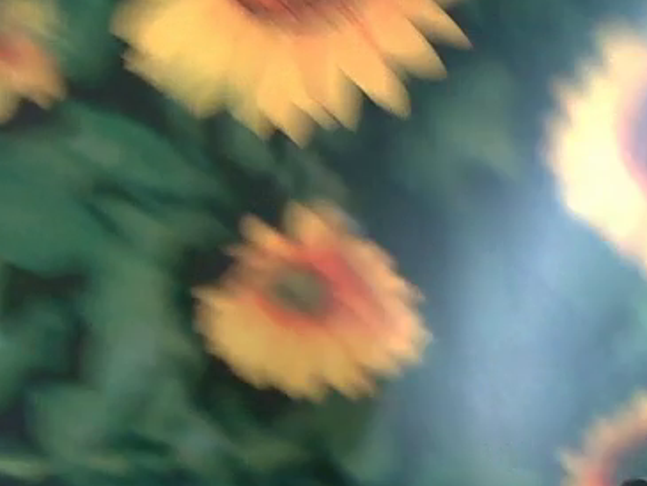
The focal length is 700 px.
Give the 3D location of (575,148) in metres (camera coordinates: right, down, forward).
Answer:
(0.054, -0.020, 0.154)

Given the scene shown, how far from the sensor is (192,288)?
0.473 ft

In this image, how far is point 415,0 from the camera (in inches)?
5.93

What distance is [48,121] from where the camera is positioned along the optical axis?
0.462 ft

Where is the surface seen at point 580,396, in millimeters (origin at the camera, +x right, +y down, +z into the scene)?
(56, 34, 154)

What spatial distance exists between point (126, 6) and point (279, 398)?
88 millimetres

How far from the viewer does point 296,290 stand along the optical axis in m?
0.147

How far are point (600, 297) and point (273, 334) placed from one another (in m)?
0.071

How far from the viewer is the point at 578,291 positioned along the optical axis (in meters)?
0.154

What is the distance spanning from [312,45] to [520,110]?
46mm

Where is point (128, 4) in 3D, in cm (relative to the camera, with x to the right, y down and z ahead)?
(-4.0, -4.9, 14.3)

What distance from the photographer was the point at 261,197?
0.479 feet

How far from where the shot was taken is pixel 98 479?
0.141 m

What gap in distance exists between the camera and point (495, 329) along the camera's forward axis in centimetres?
15.2

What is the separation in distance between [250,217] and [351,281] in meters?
0.025

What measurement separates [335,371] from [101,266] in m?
0.054

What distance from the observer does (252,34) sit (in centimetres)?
14.6

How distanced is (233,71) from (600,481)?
11.9 cm
